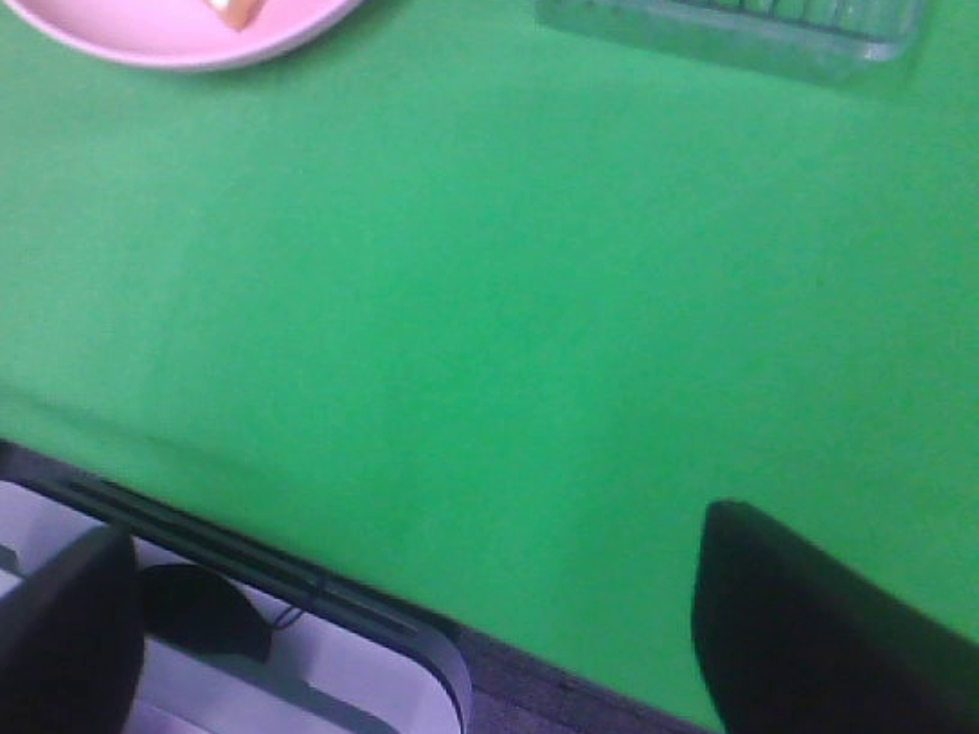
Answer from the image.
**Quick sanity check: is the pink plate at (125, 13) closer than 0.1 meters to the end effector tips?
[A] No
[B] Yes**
A

